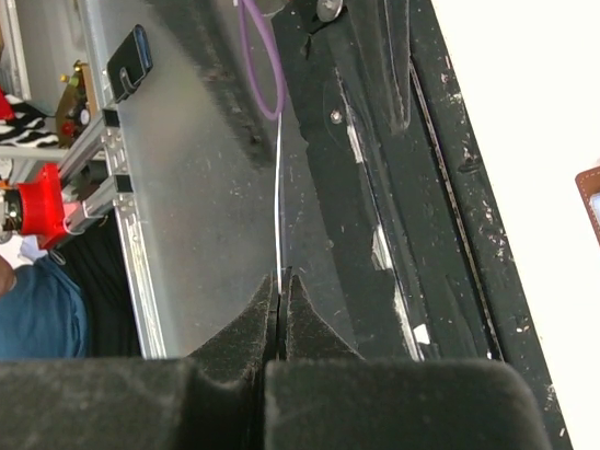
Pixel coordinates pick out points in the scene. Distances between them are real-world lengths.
The Euclidean distance from the point at (61, 33) to the point at (454, 335) measures 99.3 in.
The Euclidean distance from the point at (165, 79) to the point at (179, 173) measures 5.4 in.
The Euclidean distance from the point at (366, 253) to the point at (484, 68) measures 6.9 in.
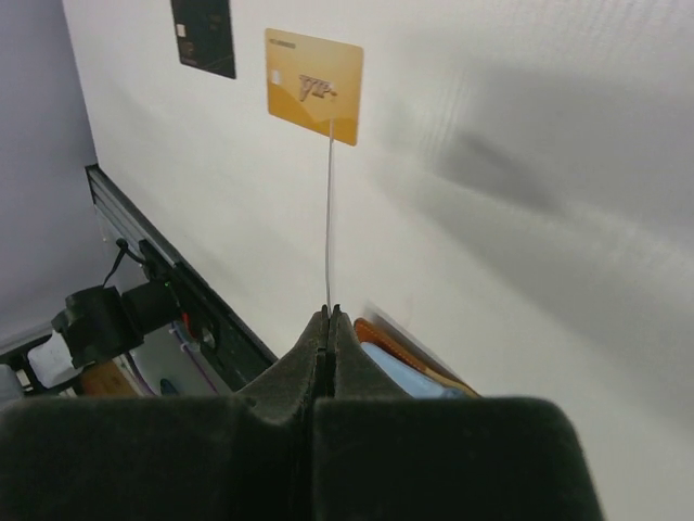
The Euclidean distance from the point at (676, 323) to the point at (624, 232) measures 1.6 in.
The Euclidean distance from the point at (567, 356) to the point at (664, 320) measures 1.9 in.
The Euclidean distance from the point at (240, 138) to the point at (265, 344) measures 8.7 in.
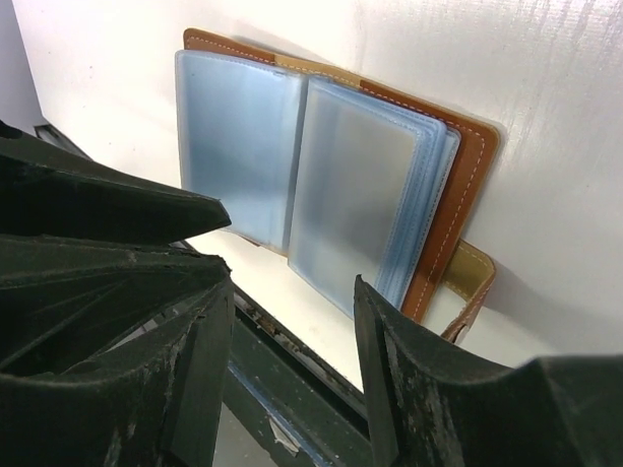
The Euclidean distance from the point at (70, 147) to the point at (485, 177) measures 21.0 in.
The Euclidean distance from the point at (340, 45) to the point at (100, 128) measures 13.0 in.
The Euclidean distance from the point at (416, 193) to the point at (603, 55) measures 2.5 in.
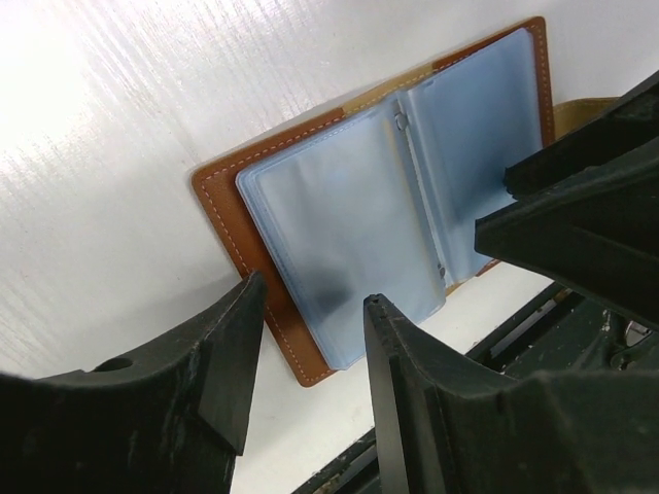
The Euclidean distance from the point at (574, 195) to the point at (303, 47) measures 3.9 in.
The Euclidean distance from the point at (100, 200) to the point at (263, 244) measures 2.1 in.
The Euclidean distance from the point at (536, 308) to the point at (624, 368) measures 4.5 in.
